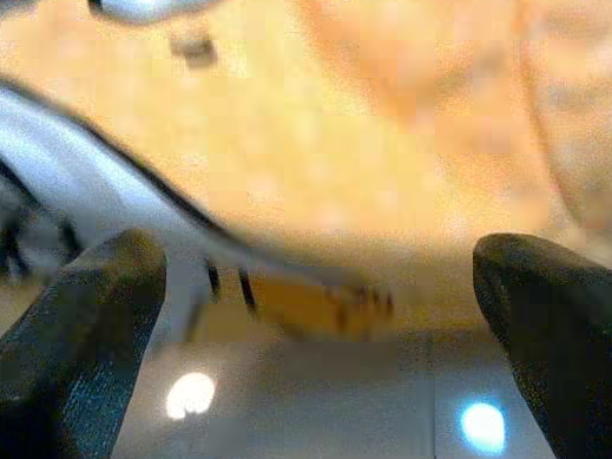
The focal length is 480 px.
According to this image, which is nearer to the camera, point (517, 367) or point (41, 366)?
point (41, 366)

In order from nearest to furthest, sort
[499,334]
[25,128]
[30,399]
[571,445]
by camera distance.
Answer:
1. [30,399]
2. [571,445]
3. [499,334]
4. [25,128]

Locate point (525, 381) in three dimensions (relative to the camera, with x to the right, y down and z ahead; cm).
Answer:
(4.0, 2.8, 9.0)

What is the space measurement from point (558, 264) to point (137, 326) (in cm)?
7.2

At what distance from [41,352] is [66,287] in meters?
0.013

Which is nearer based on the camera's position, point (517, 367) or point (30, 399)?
point (30, 399)

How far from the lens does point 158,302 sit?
10.0cm

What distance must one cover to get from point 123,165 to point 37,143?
0.035m

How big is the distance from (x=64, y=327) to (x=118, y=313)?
0.41 inches

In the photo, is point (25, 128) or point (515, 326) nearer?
point (515, 326)

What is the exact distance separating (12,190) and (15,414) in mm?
177

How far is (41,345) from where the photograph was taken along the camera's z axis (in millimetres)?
61

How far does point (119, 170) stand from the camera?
7.81 inches

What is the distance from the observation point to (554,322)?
78mm

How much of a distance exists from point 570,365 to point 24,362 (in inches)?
3.03

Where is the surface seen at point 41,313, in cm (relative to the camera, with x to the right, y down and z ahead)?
(-3.7, 1.2, 6.6)

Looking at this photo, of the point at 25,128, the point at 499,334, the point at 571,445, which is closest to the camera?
the point at 571,445

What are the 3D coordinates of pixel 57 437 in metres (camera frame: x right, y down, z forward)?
(-0.031, 0.026, 0.060)

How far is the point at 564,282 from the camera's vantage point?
7.7 cm

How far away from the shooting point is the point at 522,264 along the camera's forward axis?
0.087 metres

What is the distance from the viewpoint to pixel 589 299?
73 millimetres

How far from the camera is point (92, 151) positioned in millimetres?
196

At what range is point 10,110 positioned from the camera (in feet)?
0.615
